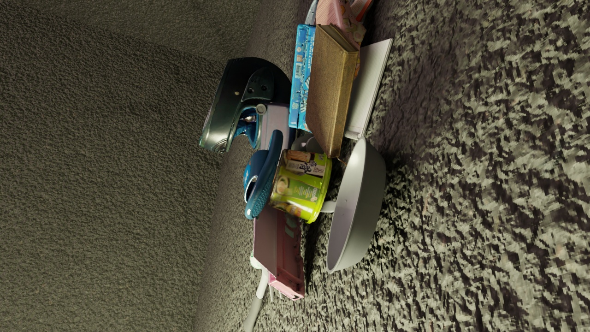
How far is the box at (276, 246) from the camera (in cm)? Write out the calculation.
Edge pixels: (274, 208), (281, 293)
Physical span across the view ≈ 17.6 cm
Apparent span = √((281 − 274)² + (293 − 208)²) = 85 px
Focal length ≈ 420 px
Distance = focal length × physical span / apparent span = 420 × 17.6 / 85 = 87.0 cm
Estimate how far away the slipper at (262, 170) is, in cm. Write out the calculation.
Edge pixels: (274, 130), (252, 219)
Physical span across the view ≈ 17.5 cm
Apparent span = √((274 − 252)² + (219 − 130)²) = 92 px
Distance = focal length × physical span / apparent span = 420 × 17.5 / 92 = 79.9 cm
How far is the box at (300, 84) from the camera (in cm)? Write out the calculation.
Edge pixels: (304, 24), (299, 128)
Physical span across the view ≈ 24.9 cm
Apparent span = √((304 − 299)² + (128 − 24)²) = 104 px
Distance = focal length × physical span / apparent span = 420 × 24.9 / 104 = 100.6 cm
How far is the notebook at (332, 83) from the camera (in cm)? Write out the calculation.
Edge pixels: (339, 31), (325, 154)
Physical span across the view ≈ 22.6 cm
Apparent span = √((339 − 325)² + (154 − 31)²) = 124 px
Distance = focal length × physical span / apparent span = 420 × 22.6 / 124 = 76.5 cm
